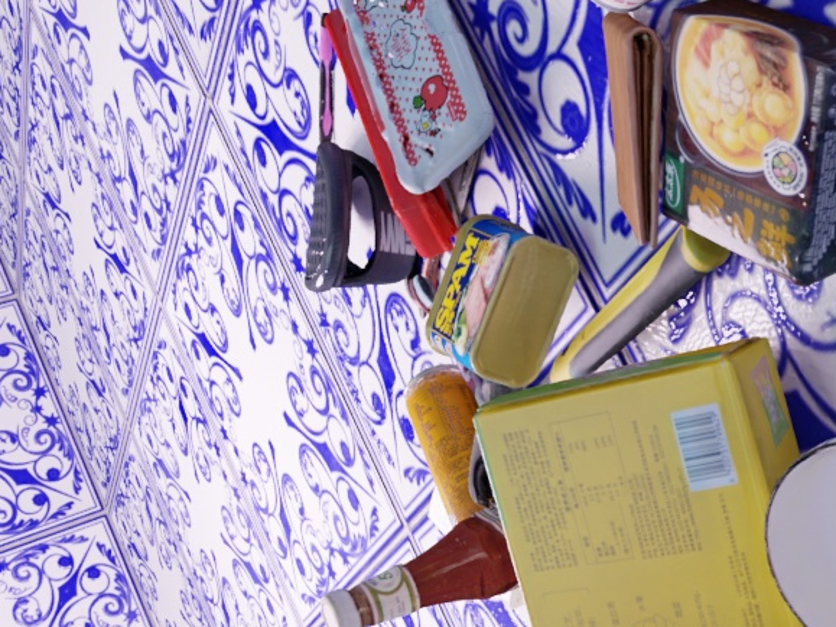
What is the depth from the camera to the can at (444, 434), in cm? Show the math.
Edge pixels: (427, 368), (476, 513)
Actual size parallel to the image plane ≈ 11.8 cm
Size in pixels = √((476 - 427)² + (513 - 368)²) = 153 px
Focal length ≈ 1320 px
Depth = focal length × actual size / size in pixels = 1320 × 11.8 / 153 = 101.8 cm
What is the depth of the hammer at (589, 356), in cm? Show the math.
Edge pixels: (705, 239), (469, 486)
Actual size parallel to the image plane ≈ 21.6 cm
Size in pixels = √((705 - 469)² + (486 - 239)²) = 342 px
Depth = focal length × actual size / size in pixels = 1320 × 21.6 / 342 = 83.4 cm
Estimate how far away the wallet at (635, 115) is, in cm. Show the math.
Edge pixels: (629, 14), (650, 243)
Actual size parallel to the image plane ≈ 12.5 cm
Size in pixels = √((650 - 629)² + (243 - 14)²) = 230 px
Depth = focal length × actual size / size in pixels = 1320 × 12.5 / 230 = 71.7 cm
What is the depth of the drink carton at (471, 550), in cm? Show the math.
Edge pixels: (412, 585), (510, 553)
Actual size parallel to the image plane ≈ 8.2 cm
Size in pixels = √((510 - 412)² + (585 - 553)²) = 103 px
Depth = focal length × actual size / size in pixels = 1320 × 8.2 / 103 = 105.1 cm
